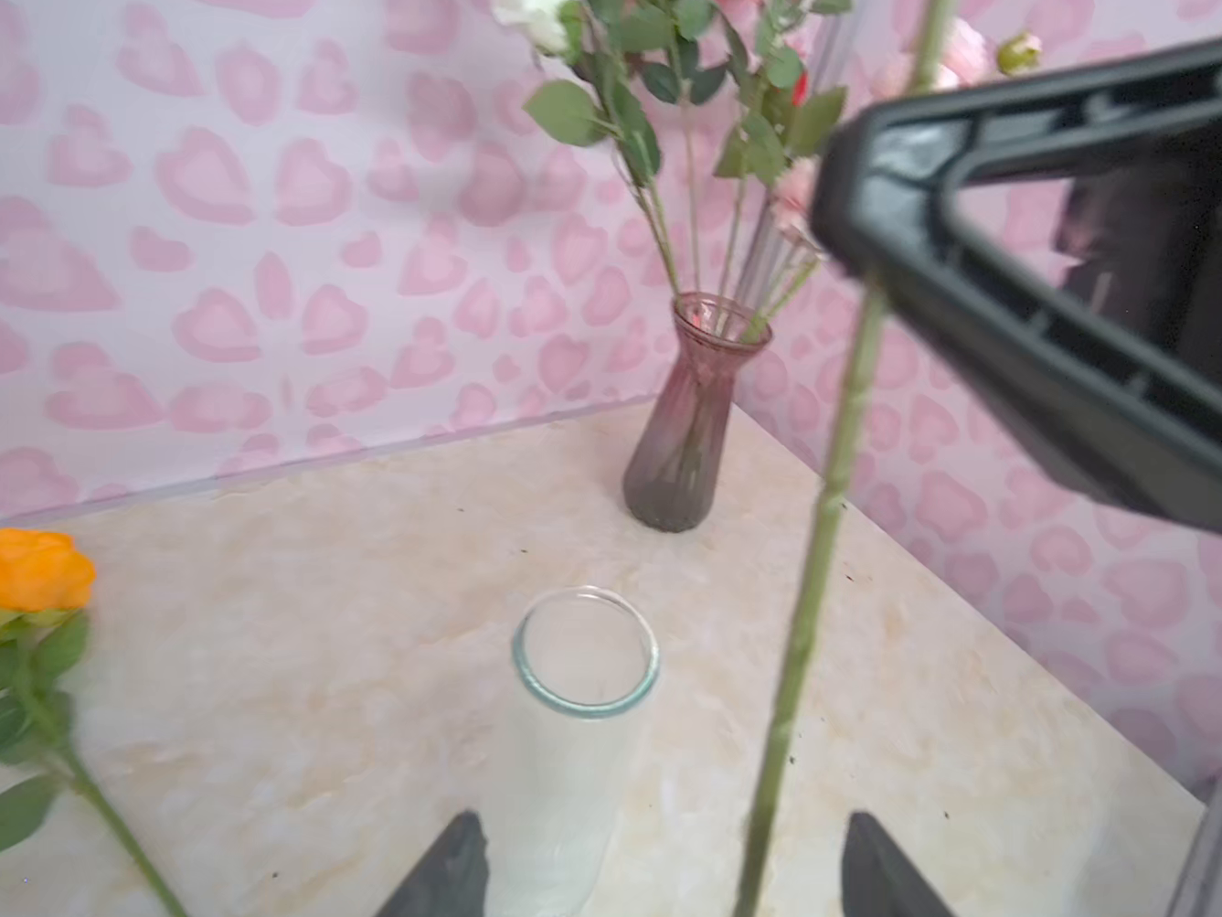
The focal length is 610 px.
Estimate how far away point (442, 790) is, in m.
0.407
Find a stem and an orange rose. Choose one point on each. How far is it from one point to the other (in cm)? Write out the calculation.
Stem: pixel (38, 715), depth ≈ 36.8 cm
Orange rose: pixel (20, 570), depth ≈ 39.7 cm
Difference across the image ≈ 8.8 cm
Depth difference = 39.7 - 36.8 = 2.9 cm
Total distance = √(difference across the image² + depth difference²) = √(8.8² + 2.9²) = 9.3 cm
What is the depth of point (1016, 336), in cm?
8.3
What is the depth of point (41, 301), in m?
0.435
